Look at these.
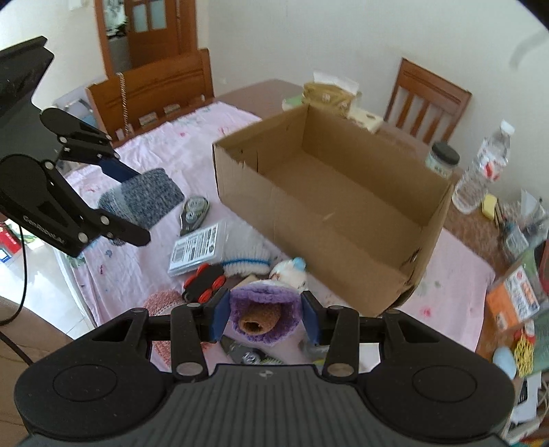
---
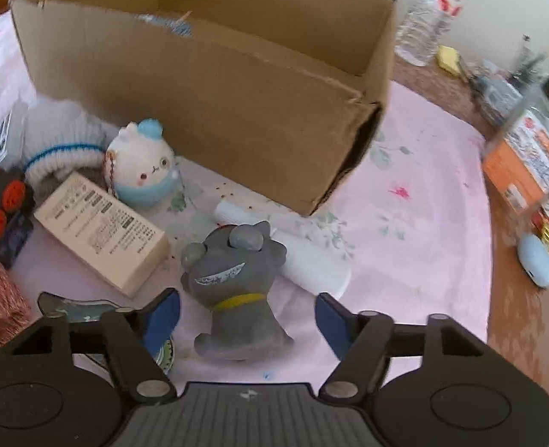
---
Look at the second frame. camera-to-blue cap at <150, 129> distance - 17cm
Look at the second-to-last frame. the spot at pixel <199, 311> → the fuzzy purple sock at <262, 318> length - 4cm
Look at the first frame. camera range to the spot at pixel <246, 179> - 30cm
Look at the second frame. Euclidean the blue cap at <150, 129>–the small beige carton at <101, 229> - 6cm
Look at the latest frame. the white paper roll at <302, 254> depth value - 19cm
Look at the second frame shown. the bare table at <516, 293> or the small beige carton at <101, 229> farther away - the bare table
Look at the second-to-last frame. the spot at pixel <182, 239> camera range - 33cm
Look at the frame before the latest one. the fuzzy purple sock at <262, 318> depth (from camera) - 12cm
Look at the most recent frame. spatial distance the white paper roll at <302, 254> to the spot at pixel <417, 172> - 16cm
